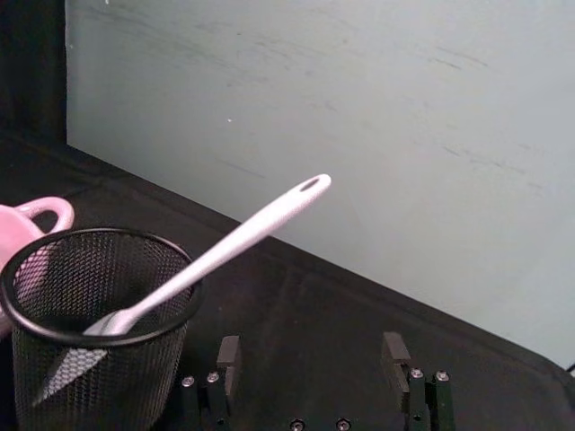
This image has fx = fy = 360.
**Question:** What depth would a depth sensor at the camera report for the white spoon near (225, 251)? Answer in a sentence.
**Answer:** The range from the camera to the white spoon near (225, 251) is 17.8cm.

**Question:** Tell me: pixel (414, 59) or pixel (486, 327), which is nearer the camera? Answer in a sentence.
**Answer:** Of the two, pixel (414, 59) and pixel (486, 327), the one nearest the camera is pixel (414, 59).

**Question:** What is the depth value of pixel (544, 260)? Answer in a sentence.
**Answer:** By my estimate, pixel (544, 260) is 65.3cm from the camera.

**Question:** how far the white spoon near (225, 251) from pixel (486, 327)
Answer in a sentence.
**Answer:** Pixel (486, 327) lies at a distance from the white spoon near (225, 251) of about 74.6cm.

**Question:** Can you tell how far pixel (457, 403) is from the camera? Answer in a sentence.
**Answer:** The distance from the camera to pixel (457, 403) is 31.0cm.

**Question:** How far away does pixel (85, 190) sit from the point where this was shot? Answer in a sentence.
**Answer:** Along the camera's viewing axis, pixel (85, 190) is 41.5cm out.

